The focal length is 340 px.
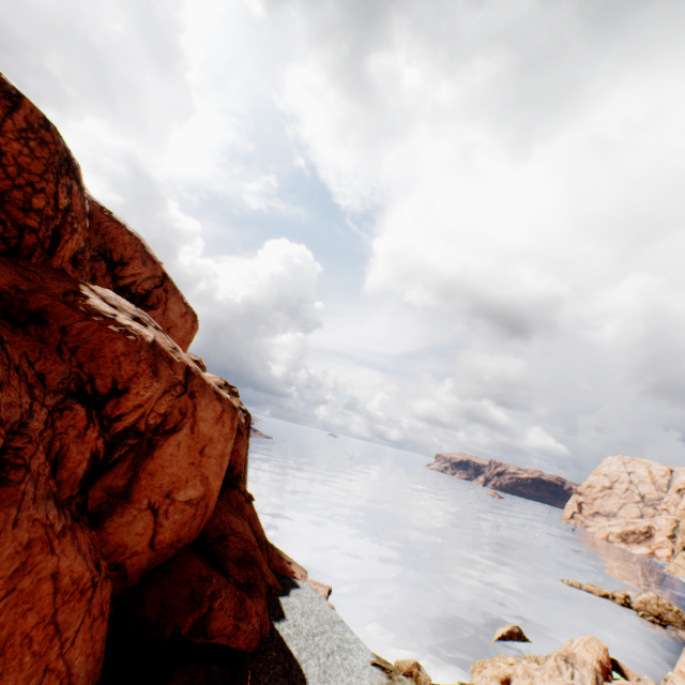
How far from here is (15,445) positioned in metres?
8.95

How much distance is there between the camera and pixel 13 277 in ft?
39.4

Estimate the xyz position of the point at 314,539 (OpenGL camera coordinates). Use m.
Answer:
(-3.45, -24.05, -41.72)

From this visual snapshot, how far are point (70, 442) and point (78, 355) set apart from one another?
10.4 ft

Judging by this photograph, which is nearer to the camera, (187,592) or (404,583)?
(187,592)

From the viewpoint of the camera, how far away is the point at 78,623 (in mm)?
10133

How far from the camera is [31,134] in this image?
12906mm

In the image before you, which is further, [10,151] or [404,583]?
[404,583]

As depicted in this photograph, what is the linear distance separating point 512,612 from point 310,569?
20919 mm

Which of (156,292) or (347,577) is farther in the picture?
(347,577)

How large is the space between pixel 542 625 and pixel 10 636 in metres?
42.5

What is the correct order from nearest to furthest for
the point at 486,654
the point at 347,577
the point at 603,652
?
the point at 603,652
the point at 486,654
the point at 347,577

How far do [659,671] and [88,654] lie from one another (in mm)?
44738

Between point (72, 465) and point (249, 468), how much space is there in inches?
2809

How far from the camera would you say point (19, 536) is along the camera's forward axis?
816 cm

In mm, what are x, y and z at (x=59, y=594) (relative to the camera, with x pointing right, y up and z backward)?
(-7697, -6853, -9312)

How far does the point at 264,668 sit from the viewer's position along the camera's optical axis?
16391 millimetres

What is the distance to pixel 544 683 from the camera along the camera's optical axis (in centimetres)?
1602

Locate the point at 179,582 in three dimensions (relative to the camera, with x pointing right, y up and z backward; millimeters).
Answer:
(-8258, -12157, -17328)

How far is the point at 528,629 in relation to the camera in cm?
3178

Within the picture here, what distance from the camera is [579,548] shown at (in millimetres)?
77438

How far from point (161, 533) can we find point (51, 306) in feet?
40.5

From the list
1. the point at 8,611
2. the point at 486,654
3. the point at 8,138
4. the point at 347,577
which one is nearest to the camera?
the point at 8,611
